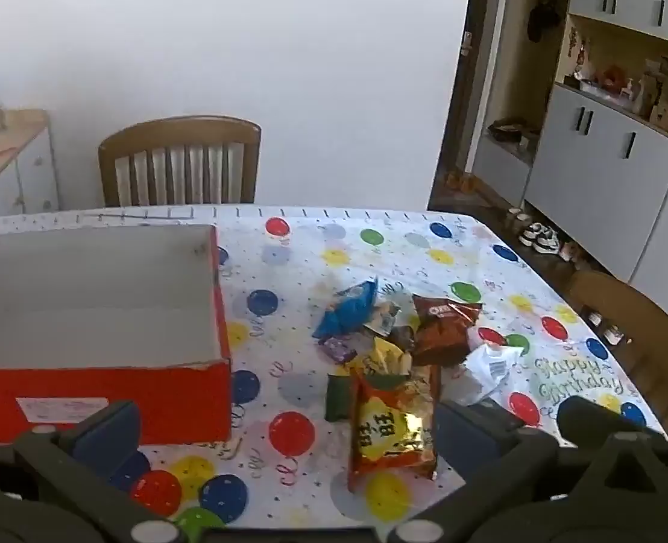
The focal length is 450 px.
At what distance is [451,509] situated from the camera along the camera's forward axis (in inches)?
2.56

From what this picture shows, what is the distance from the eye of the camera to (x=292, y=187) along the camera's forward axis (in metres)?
1.409

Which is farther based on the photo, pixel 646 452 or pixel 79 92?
pixel 79 92

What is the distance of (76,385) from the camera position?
272mm

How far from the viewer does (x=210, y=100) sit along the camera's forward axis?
1200 mm

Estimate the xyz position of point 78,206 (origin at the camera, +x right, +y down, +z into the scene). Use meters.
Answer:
(-0.801, -0.219, 1.249)

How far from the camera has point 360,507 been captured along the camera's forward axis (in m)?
0.339

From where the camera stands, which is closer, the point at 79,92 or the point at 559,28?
the point at 79,92

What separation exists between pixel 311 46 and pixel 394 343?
1.008 m

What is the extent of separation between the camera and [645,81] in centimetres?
199.7

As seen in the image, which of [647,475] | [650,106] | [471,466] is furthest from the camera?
[650,106]

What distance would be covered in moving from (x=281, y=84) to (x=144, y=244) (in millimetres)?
928

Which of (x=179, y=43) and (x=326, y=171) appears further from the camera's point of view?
(x=326, y=171)

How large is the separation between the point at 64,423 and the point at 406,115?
1.302 meters

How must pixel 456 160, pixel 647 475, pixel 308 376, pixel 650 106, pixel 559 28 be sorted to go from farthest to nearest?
1. pixel 456 160
2. pixel 559 28
3. pixel 650 106
4. pixel 308 376
5. pixel 647 475

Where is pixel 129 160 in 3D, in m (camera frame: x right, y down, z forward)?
(-0.493, -0.279, 0.996)

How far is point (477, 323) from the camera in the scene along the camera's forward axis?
1.942 feet

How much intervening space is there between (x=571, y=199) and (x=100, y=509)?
2.842 m

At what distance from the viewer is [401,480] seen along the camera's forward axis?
0.369 m

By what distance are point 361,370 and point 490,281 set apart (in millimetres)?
323

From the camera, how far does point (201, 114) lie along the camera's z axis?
121.7 centimetres

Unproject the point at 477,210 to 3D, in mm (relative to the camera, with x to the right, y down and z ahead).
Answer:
(996, -423, 2988)

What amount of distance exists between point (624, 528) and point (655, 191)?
7.874 feet
